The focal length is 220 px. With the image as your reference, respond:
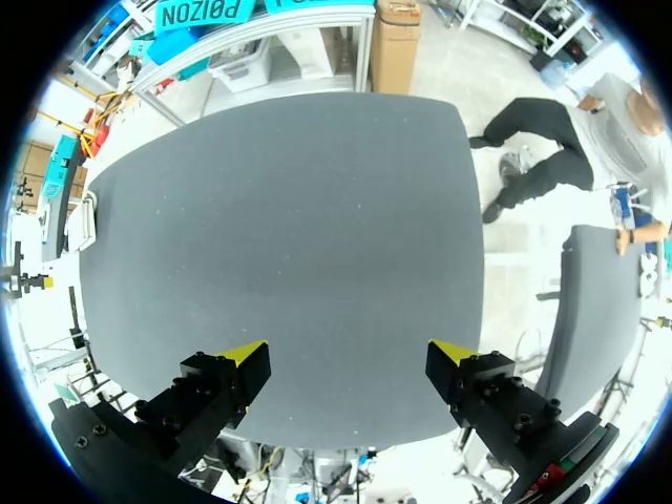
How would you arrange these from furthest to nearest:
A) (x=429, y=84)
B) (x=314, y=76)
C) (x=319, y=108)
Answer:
1. (x=429, y=84)
2. (x=314, y=76)
3. (x=319, y=108)

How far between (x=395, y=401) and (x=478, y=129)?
1481mm

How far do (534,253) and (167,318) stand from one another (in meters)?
1.677

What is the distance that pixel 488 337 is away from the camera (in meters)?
1.026

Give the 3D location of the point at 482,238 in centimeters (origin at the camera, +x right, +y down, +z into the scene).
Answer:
(23.1, -3.8, 33.1)

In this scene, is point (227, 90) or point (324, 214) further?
point (227, 90)

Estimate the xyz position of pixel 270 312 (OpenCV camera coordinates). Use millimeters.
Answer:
(-122, 81, 331)

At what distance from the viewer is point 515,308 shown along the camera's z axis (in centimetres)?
102.7

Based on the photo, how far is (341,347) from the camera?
0.331 meters

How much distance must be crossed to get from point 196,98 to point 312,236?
5.389ft

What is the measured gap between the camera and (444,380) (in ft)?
0.276

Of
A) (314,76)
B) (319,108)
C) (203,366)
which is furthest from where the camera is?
(314,76)

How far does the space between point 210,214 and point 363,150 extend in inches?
11.16

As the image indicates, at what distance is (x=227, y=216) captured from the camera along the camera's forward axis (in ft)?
1.085

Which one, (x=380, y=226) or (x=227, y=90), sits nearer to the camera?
(x=380, y=226)

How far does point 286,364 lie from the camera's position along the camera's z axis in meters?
0.332

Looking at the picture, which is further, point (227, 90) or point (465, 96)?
point (465, 96)

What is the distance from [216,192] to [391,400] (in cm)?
47.8

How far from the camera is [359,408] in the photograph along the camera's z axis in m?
0.332

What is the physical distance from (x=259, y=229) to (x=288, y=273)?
0.276 feet

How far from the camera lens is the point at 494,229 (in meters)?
1.017

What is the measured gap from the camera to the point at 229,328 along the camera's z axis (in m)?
0.331

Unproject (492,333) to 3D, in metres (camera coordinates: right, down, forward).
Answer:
(0.828, 0.412, 1.026)
